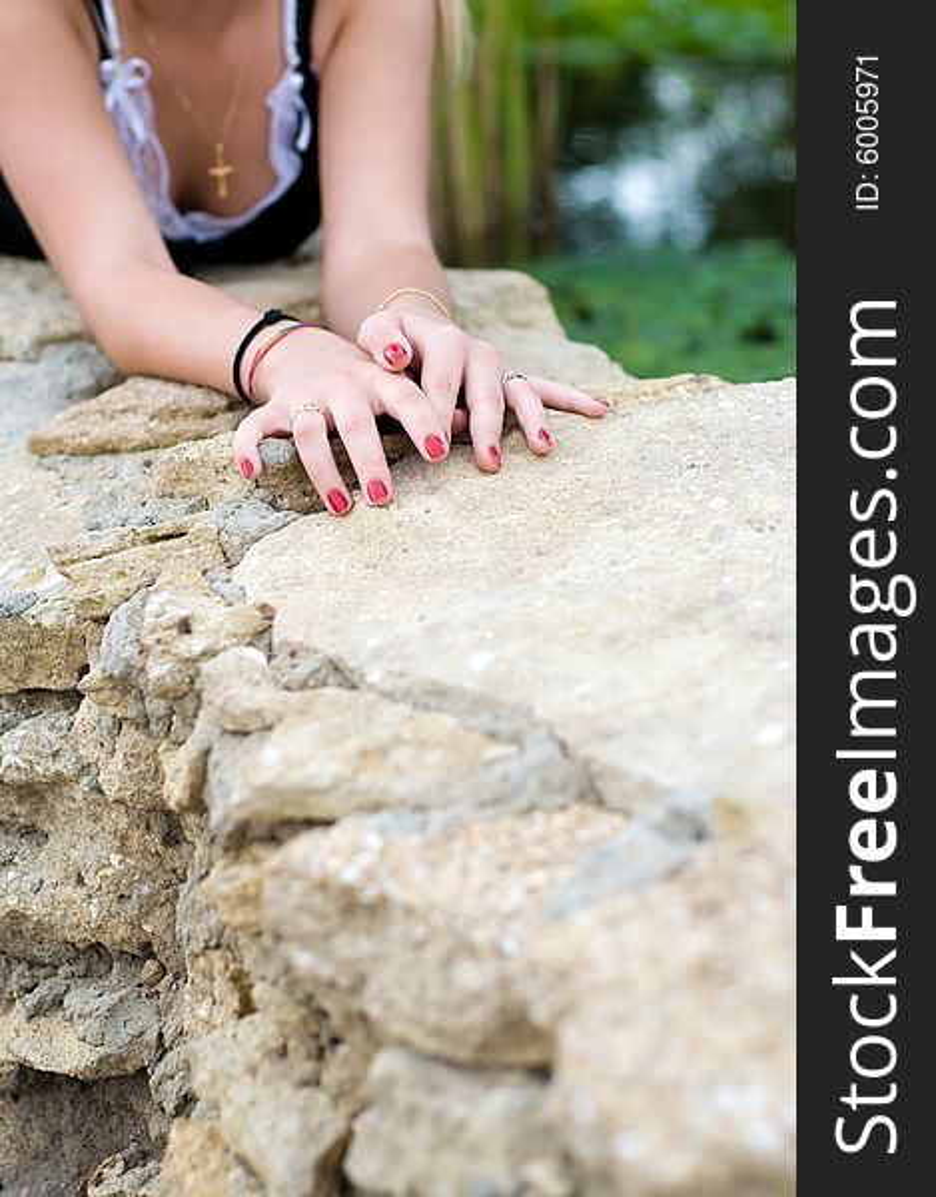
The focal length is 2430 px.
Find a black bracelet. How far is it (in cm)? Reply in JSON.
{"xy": [246, 344], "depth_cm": 171.6}
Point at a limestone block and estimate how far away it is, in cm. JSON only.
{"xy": [581, 591], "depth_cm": 140.1}
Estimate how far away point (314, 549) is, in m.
1.50
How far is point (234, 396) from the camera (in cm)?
175.9
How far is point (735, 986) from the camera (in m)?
1.15
